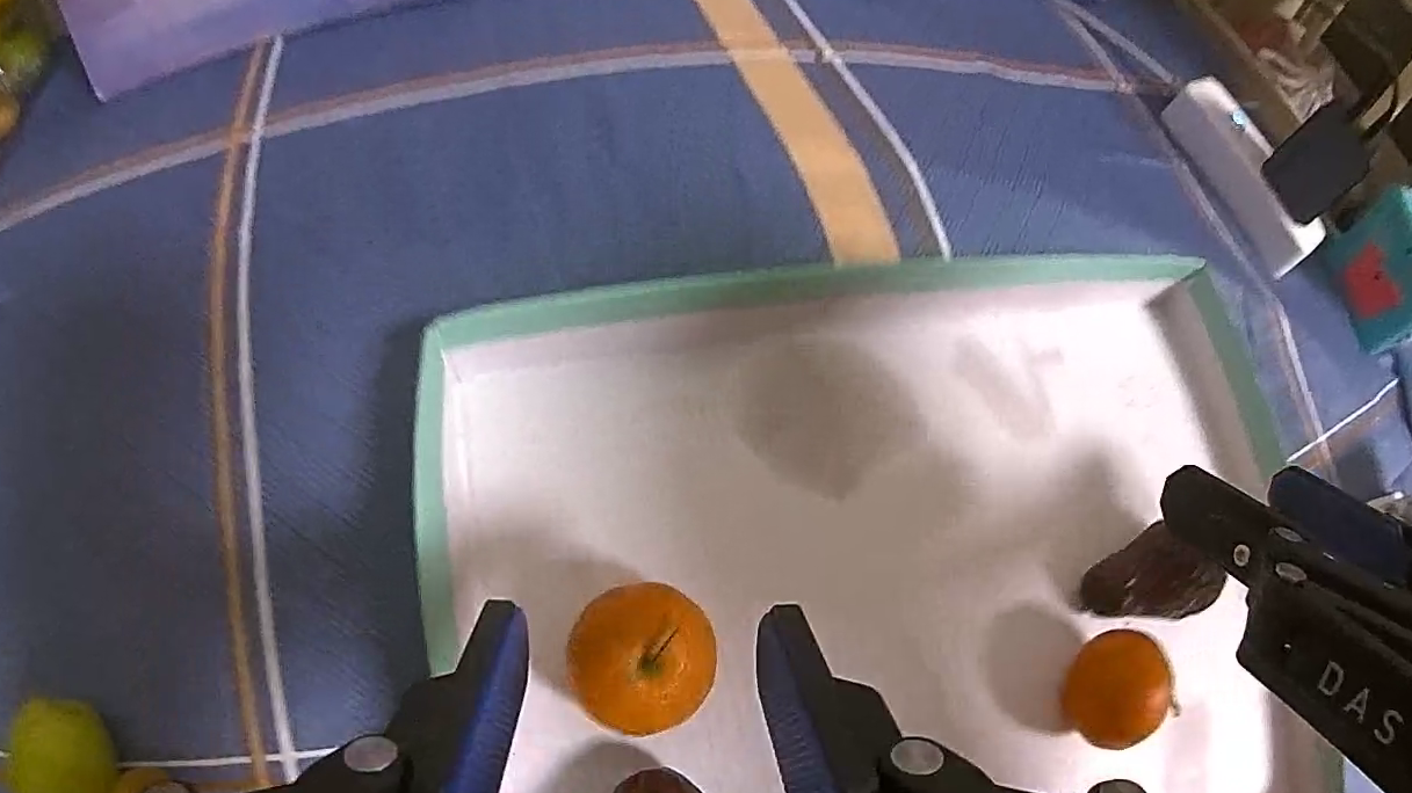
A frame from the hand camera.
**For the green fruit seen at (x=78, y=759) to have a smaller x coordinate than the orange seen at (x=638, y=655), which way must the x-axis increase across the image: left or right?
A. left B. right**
B. right

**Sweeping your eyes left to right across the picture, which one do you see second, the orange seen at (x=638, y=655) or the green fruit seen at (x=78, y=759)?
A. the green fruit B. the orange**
B. the orange

